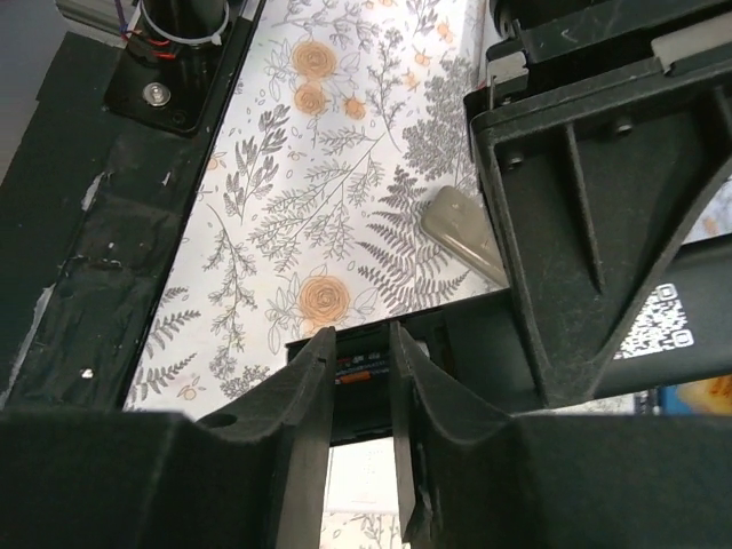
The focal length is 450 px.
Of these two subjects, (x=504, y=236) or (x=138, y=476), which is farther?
(x=504, y=236)

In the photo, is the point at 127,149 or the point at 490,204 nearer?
the point at 490,204

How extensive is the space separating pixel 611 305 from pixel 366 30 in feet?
1.268

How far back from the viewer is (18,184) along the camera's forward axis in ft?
1.016

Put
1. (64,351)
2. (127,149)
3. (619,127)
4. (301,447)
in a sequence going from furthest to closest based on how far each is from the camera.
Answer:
(127,149), (64,351), (619,127), (301,447)

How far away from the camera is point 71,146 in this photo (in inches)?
12.80

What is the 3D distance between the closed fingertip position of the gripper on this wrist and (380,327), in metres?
0.011

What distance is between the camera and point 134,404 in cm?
29.8

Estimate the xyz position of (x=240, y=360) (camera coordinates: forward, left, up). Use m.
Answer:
(0.322, 0.090, -0.058)

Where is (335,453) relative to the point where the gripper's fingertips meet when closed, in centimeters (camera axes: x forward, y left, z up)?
(16.0, 2.0, -10.1)

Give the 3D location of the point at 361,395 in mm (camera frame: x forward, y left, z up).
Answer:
(149, 1, -38)

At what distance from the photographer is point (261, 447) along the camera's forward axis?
0.176ft

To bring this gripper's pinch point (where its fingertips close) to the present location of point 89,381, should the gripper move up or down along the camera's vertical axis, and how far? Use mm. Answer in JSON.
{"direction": "down", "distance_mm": 49}

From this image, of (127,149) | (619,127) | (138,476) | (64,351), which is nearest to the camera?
(138,476)

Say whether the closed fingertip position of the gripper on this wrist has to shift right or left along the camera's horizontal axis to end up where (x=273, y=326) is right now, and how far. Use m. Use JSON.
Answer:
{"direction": "left", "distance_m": 0.067}

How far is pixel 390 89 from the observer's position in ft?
1.347

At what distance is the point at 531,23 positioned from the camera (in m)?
0.139

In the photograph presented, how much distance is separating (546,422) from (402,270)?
338 millimetres

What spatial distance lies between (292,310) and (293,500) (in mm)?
269

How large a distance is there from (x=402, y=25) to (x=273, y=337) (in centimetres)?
32.3

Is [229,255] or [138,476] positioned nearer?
[138,476]

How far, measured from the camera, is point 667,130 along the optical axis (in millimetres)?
124

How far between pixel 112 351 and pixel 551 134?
302 mm

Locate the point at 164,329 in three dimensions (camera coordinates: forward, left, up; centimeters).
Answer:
(31.3, 14.2, -3.5)

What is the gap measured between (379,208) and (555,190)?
0.839 ft

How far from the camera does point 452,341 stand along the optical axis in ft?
0.473

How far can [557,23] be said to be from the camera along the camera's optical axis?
0.116 meters
